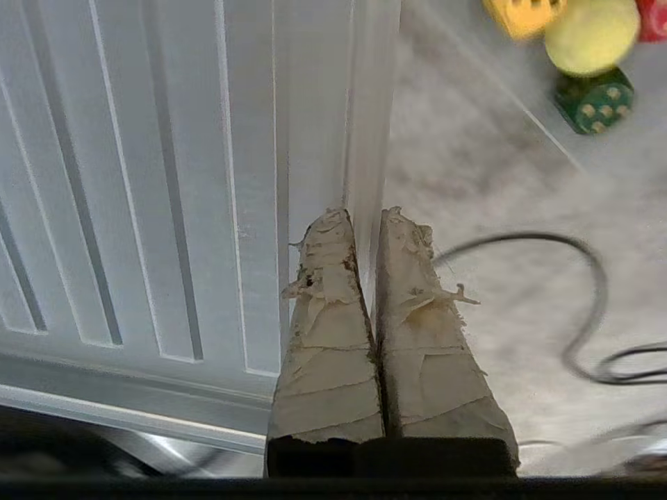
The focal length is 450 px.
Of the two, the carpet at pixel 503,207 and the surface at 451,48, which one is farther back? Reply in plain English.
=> Farther: the carpet at pixel 503,207
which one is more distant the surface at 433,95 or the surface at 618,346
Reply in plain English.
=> The surface at 618,346 is the more distant one.
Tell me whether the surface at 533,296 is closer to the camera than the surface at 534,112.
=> no
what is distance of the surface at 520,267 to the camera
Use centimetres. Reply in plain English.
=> Close to 55.4 cm.
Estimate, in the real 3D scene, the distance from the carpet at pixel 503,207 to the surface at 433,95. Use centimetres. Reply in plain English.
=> Straight line: 15.8 cm.
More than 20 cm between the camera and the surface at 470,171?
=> yes
